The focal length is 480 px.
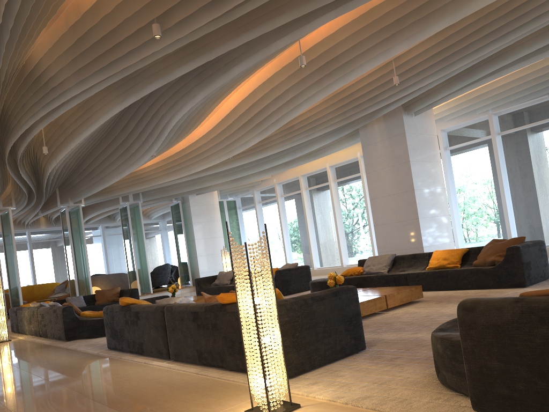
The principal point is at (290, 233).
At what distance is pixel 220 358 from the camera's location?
413 cm

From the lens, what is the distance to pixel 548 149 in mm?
10616

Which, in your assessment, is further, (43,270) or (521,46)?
(43,270)

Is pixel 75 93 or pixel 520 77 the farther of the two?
pixel 520 77

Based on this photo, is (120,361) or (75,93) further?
(75,93)

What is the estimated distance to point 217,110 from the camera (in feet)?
31.7

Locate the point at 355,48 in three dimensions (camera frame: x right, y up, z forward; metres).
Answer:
(0.95, 2.72, 7.00)

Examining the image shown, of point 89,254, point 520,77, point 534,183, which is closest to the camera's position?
point 520,77

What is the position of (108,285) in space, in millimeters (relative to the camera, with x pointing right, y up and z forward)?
(-6988, -1993, 18162)

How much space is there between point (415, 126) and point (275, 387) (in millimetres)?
8859

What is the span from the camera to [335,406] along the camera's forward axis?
9.32ft

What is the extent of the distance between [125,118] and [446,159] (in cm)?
787

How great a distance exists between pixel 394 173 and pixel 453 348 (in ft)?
27.2

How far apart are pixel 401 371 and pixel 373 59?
5.25 m

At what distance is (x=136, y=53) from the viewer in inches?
227

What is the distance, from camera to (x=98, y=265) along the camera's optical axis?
22630 mm

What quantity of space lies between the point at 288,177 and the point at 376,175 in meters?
6.38

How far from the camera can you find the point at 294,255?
17.4m

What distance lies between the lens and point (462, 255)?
7.58m

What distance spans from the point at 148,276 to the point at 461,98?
37.4ft

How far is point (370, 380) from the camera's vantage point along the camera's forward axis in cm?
322

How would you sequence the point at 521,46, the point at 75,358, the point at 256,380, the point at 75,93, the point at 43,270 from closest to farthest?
the point at 256,380, the point at 75,358, the point at 75,93, the point at 521,46, the point at 43,270

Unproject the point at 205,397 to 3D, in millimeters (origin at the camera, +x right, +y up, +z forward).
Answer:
(-617, -1184, 3439)
